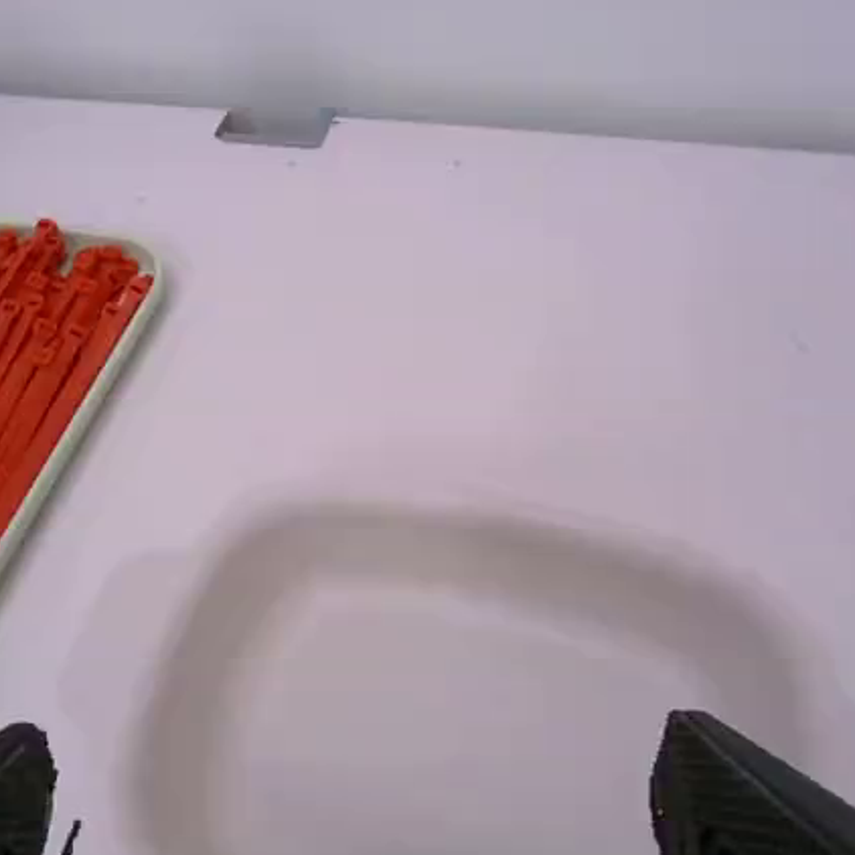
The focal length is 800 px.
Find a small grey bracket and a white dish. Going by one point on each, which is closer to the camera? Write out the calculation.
Small grey bracket: at (278, 126), depth ≈ 46.3 cm
White dish: at (491, 687), depth ≈ 26.0 cm
Comparison: 26.0 < 46.3
Closer: white dish
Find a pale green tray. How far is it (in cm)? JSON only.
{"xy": [27, 513], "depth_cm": 30.6}
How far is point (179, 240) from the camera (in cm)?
40.7
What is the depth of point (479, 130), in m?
0.437
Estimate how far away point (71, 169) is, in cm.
45.1
